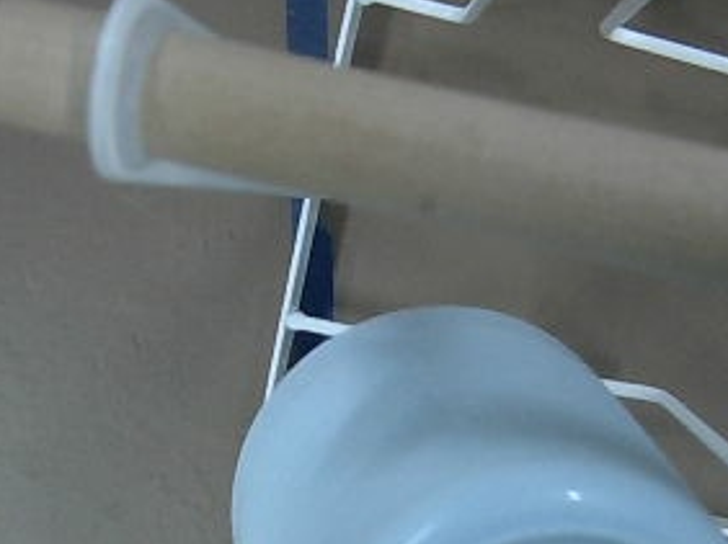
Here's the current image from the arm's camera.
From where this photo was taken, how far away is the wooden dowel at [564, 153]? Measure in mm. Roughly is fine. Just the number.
116
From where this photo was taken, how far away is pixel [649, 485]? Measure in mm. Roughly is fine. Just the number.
138
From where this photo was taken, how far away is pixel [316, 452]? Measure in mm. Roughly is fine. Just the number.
173
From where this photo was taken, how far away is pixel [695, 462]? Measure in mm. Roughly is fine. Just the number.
287
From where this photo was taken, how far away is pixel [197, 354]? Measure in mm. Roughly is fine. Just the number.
299
